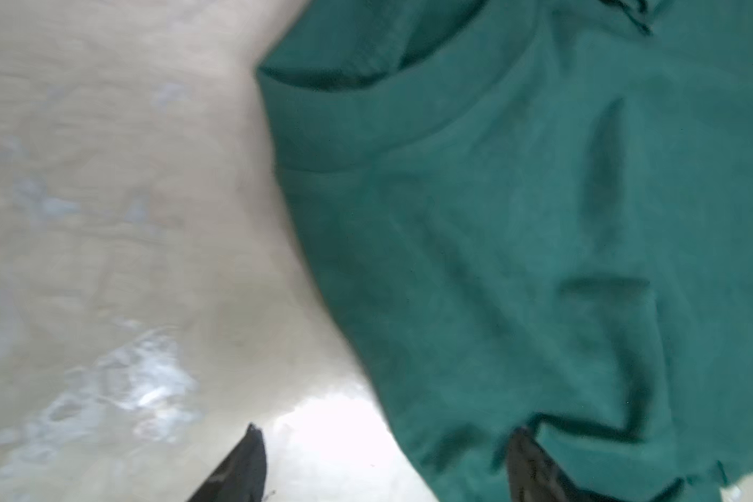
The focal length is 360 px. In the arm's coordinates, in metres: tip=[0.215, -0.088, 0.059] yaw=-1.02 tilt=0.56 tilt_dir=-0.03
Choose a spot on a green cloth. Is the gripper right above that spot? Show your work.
Green cloth: at (596, 131)
Going straight down, the gripper lands at: (344, 380)
Gap right in the picture ≈ 0.114 m
Gap up in the picture ≈ 0.097 m
Picture right, in the arm's axes = (cos(yaw), sin(yaw)) = (cos(-1.02), sin(-1.02)) = (0.523, -0.852)
Picture up, in the arm's axes = (-sin(yaw), cos(yaw)) = (0.852, 0.523)
Move = gap right × picture right + gap up × picture up = 0.114 × (0.523, -0.852) + 0.097 × (0.852, 0.523) = (0.142, -0.046) m
Goal = tip + move = (0.215, -0.088) + (0.142, -0.046) = (0.357, -0.134) m
Length of the move = √(0.142² + (-0.046)²) = 0.149 m
Lined up (within 0.02 m)? 0.149 ≥ 0.02, so no
